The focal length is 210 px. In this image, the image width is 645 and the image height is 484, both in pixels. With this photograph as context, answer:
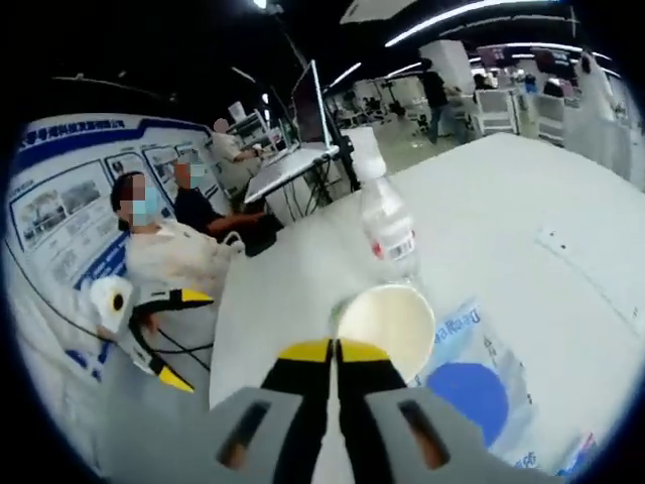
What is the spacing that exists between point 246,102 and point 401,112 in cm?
379.3

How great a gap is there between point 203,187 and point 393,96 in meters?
4.760

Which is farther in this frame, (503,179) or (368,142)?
(368,142)

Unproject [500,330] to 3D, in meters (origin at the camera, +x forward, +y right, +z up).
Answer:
(0.167, 0.190, -0.096)

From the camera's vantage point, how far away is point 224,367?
272 mm

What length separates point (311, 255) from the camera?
0.435m

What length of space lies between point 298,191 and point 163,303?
1.788 meters

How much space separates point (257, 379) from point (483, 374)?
0.277 meters

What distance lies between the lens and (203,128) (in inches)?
162.94

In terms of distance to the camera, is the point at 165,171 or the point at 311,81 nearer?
the point at 311,81

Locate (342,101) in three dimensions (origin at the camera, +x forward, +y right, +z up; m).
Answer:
(4.565, 0.268, 3.724)

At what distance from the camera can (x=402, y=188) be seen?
0.520 metres

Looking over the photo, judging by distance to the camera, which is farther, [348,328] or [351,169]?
[351,169]

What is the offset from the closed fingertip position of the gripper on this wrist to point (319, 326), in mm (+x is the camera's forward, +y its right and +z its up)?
(156, -28, -59)

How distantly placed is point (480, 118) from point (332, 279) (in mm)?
2718

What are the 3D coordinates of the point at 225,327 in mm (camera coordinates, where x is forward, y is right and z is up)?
(352, -207, -160)

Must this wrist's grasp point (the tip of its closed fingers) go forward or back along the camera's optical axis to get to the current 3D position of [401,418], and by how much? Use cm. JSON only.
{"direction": "back", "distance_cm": 8.3}

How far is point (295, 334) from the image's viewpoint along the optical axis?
0.287 m

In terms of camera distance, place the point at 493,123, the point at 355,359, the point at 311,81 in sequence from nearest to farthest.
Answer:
the point at 355,359, the point at 311,81, the point at 493,123

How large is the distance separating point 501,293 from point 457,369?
0.119 m

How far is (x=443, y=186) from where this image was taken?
45.1 cm

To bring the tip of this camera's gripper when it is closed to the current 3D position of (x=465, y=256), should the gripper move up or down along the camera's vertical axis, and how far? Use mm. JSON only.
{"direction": "up", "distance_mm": 38}

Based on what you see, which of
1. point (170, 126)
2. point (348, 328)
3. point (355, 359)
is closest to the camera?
point (355, 359)

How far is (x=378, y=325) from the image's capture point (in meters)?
0.125

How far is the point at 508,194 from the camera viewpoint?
326 millimetres

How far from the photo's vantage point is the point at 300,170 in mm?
491

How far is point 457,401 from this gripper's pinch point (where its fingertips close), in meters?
0.136
